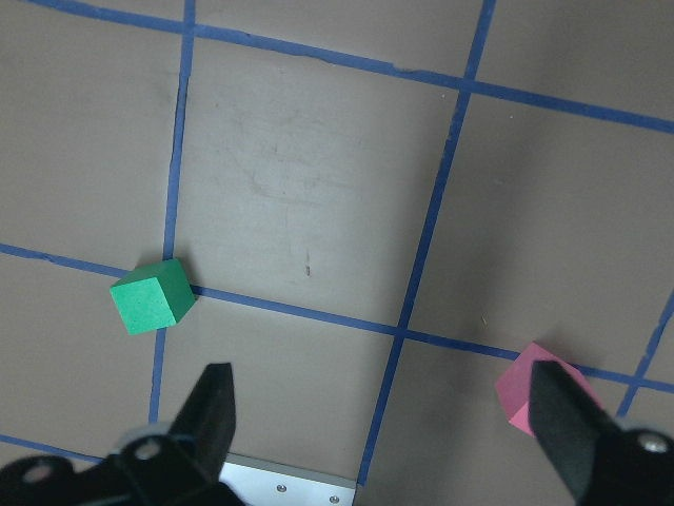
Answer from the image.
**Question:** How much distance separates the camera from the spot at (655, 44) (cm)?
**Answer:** About 39.3 centimeters from the camera.

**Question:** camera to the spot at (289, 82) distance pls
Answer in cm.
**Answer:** Somewhere near 42.3 centimeters.

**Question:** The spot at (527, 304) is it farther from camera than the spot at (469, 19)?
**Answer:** yes

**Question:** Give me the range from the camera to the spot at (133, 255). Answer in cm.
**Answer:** Maybe 48.6 centimeters.

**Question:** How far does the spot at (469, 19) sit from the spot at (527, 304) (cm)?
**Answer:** approx 26.0 centimeters

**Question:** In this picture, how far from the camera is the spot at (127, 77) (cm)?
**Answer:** The spot at (127, 77) sits about 43.1 centimeters away.

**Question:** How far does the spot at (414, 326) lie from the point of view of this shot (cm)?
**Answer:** Estimated at 48.9 centimeters.

